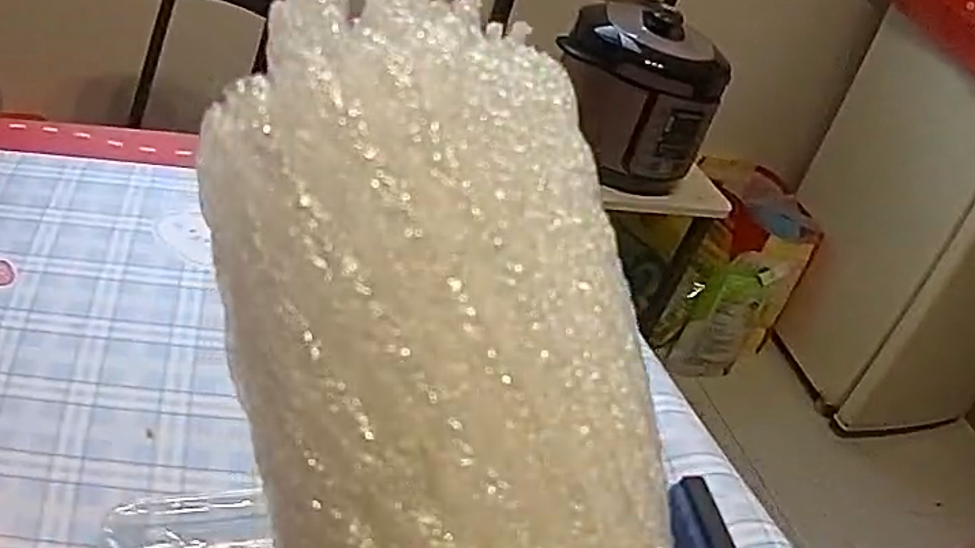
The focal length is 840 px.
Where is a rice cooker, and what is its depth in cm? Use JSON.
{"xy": [648, 78], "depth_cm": 121.1}
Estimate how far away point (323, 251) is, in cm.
8.9
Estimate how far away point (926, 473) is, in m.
1.701
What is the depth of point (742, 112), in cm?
179.4
